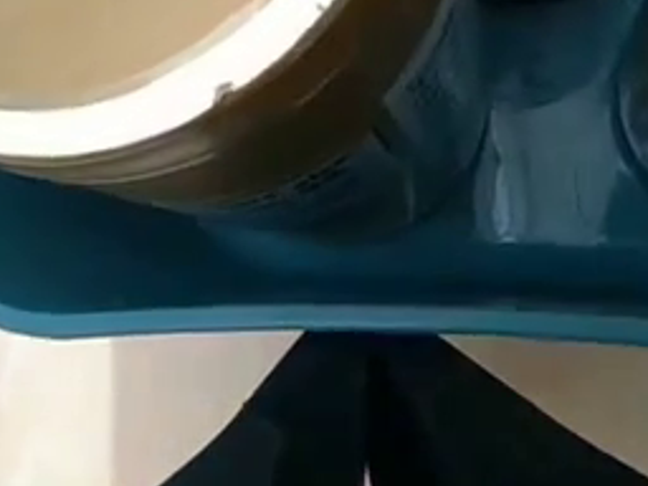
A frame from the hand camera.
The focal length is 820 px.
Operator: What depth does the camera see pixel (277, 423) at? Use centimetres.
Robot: 7.1 centimetres.
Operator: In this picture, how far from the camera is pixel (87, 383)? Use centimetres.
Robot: Roughly 18.1 centimetres.
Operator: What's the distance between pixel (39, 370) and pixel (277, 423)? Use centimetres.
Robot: They're about 12.8 centimetres apart.
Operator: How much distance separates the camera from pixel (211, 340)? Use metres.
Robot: Looks like 0.176 metres.
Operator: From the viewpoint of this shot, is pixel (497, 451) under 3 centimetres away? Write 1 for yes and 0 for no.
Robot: 0
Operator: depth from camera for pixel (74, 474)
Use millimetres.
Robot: The camera is 180 millimetres from pixel (74, 474).
